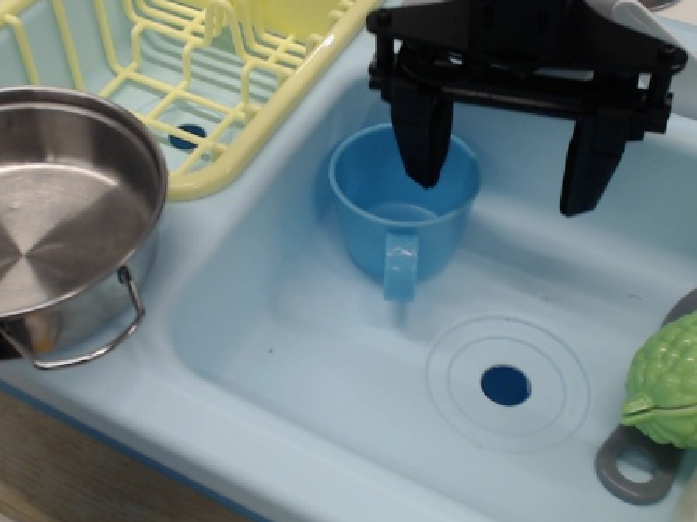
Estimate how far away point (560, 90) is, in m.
0.31
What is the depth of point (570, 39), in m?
0.30
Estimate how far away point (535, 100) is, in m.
0.32
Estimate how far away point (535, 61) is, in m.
0.30
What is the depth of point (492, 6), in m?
0.29
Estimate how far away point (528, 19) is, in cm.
28.7
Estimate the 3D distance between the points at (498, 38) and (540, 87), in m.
0.03
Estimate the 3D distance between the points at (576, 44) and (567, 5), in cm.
2.2
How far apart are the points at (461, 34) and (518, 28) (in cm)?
2.3
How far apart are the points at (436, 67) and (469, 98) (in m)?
0.02
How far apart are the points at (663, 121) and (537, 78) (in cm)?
4.3
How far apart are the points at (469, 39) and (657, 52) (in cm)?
5.8
